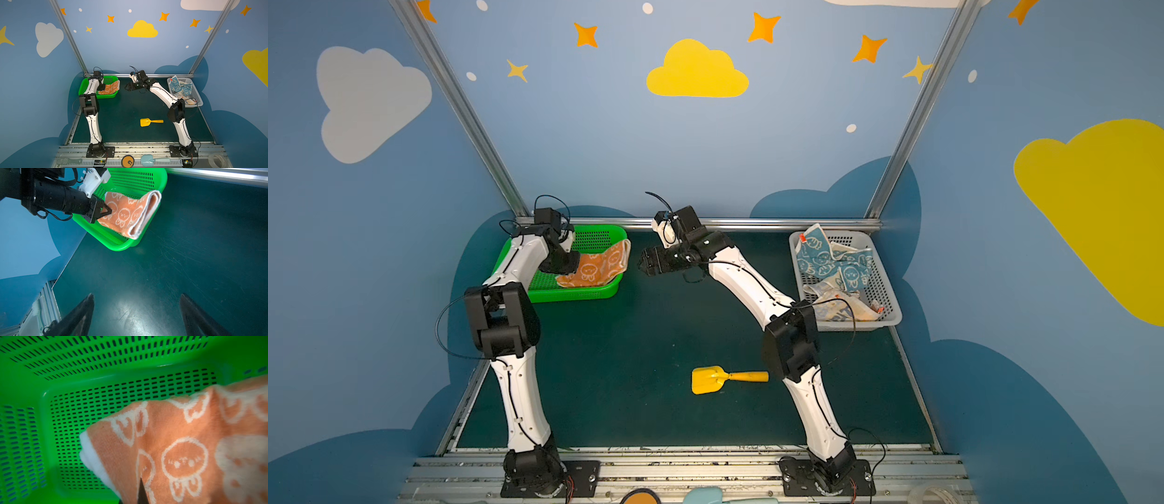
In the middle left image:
1. how far forward must the claw go to be level with the orange towel at column 127, row 210
Reply in plain English.
I'd say 10.5 inches.
2. Which way to the orange towel at column 127, row 210 from the tool tip, left or right? Reply in plain English.
Left, as far as I can tell.
3. In the wrist cam view, is the orange towel at column 127, row 210 up or down from where the gripper points, and by how much? Reply in plain English.
Looks like 1.8 inches up.
